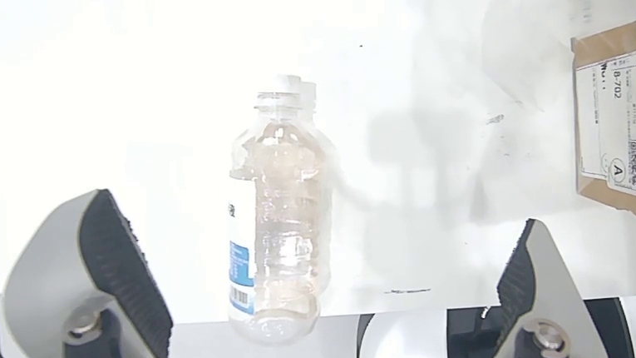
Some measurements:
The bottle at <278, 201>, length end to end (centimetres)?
18.9 cm

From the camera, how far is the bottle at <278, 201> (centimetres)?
26.8 cm

